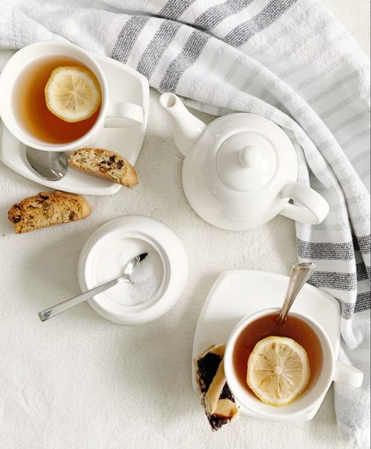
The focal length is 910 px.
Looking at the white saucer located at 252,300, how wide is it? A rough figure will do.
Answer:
14 cm
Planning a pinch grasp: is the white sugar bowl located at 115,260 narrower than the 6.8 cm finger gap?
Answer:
no
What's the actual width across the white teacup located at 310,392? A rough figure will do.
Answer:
13 cm
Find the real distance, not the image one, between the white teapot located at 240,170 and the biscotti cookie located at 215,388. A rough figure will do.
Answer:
22 cm
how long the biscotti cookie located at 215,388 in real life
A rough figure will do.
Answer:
8 cm
